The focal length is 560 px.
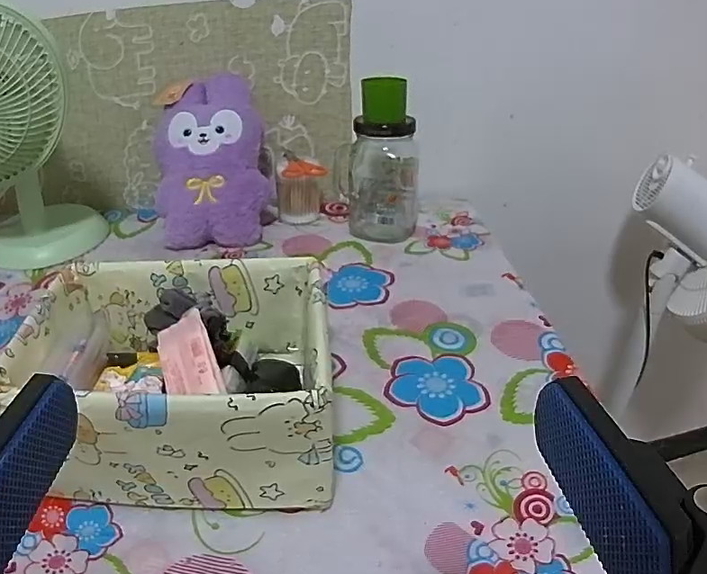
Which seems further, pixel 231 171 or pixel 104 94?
pixel 104 94

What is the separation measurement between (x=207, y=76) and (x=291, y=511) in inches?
22.23

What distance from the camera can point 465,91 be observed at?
716 mm

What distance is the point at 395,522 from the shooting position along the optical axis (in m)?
0.314

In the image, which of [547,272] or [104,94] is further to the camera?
[547,272]

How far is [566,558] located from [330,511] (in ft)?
0.478

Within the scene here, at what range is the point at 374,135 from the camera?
23.47 inches

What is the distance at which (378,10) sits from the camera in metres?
0.653

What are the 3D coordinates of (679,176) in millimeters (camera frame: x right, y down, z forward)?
(434, -132, 633)

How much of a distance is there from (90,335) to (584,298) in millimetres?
796

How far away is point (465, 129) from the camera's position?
0.742m

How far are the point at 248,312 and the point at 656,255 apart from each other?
0.593 meters

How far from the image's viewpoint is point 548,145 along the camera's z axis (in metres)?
0.765

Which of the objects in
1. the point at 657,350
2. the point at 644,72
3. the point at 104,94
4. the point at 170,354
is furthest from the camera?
the point at 657,350

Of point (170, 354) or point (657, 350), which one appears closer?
point (170, 354)

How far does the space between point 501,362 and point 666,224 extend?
399 mm

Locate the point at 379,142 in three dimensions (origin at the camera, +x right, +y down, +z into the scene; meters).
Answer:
(0.030, -0.159, 0.599)

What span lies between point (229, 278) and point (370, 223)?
11.09 inches

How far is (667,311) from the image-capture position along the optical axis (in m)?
0.736

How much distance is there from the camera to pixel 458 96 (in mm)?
720

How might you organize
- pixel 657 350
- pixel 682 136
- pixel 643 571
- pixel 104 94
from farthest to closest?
pixel 657 350 → pixel 682 136 → pixel 104 94 → pixel 643 571

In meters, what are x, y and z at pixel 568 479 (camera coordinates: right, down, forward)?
(0.042, 0.038, 0.097)

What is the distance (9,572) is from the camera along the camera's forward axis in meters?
0.252
